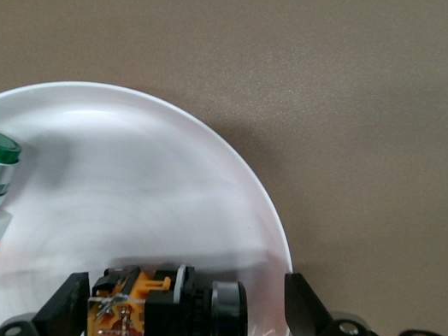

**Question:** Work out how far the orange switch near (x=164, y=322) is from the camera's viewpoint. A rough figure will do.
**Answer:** ~13 cm

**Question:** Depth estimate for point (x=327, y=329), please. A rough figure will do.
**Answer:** ~10 cm

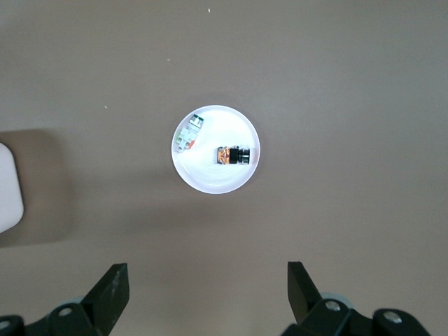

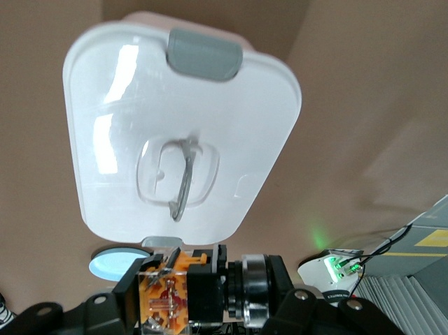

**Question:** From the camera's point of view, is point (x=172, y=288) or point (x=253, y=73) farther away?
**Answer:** point (x=253, y=73)

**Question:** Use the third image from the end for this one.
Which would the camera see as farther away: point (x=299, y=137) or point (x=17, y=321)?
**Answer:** point (x=299, y=137)

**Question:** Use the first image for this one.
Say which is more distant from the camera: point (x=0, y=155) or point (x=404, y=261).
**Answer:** point (x=404, y=261)

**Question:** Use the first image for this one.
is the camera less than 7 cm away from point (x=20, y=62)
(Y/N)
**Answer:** N

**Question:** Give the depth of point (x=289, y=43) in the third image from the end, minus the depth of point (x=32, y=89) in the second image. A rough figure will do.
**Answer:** -42 cm

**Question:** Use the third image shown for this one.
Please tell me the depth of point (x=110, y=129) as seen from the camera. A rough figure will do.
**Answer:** ~28 cm

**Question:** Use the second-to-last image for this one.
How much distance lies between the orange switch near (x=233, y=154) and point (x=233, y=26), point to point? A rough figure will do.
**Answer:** ~26 cm

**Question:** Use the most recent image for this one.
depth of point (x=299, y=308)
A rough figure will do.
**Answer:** ~10 cm

